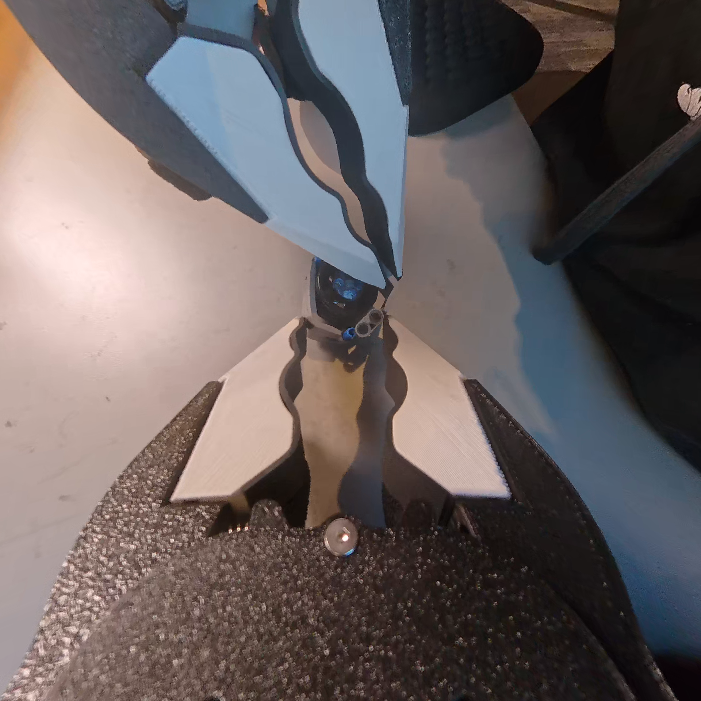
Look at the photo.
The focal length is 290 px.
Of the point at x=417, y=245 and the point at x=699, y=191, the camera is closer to the point at x=699, y=191.
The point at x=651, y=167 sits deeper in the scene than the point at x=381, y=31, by 32 millimeters.
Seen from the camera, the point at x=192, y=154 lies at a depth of 78 millimeters.
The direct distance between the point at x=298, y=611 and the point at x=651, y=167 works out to 182 millimeters.
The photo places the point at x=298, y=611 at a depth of 43 millimeters.
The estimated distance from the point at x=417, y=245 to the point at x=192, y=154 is 144 millimeters.
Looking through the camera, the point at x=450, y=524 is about 66 millimeters away.
